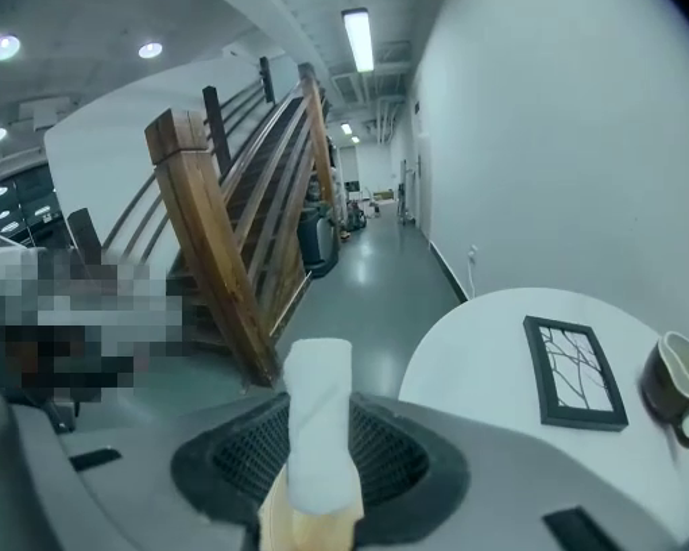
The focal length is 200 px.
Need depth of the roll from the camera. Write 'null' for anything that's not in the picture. About 7.1 centimetres
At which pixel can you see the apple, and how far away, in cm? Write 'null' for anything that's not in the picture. null
